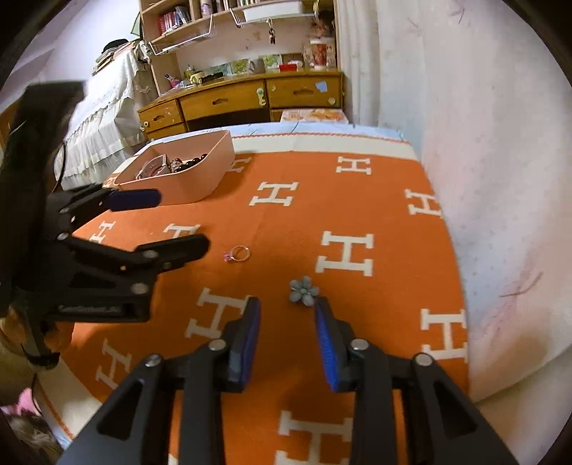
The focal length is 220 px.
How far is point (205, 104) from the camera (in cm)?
90.0
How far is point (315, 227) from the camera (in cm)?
20.3
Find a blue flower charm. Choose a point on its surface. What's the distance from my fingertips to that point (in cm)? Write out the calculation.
Where the fingertips would meet: pixel (288, 306), depth ≈ 12.9 cm
Blue flower charm: pixel (302, 289), depth ≈ 15.7 cm
Ahead = object depth − fingertip depth = 15.7 − 12.9 = 2.8 cm
Right of the fingertips ≈ 1.0 cm
Down from the fingertips ≈ -0.5 cm
Straight-line distance = √(ahead² + right² + down²) = √(2.8² + 1.0² + (-0.5)²) = 3.0 cm
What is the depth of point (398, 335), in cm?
12.9
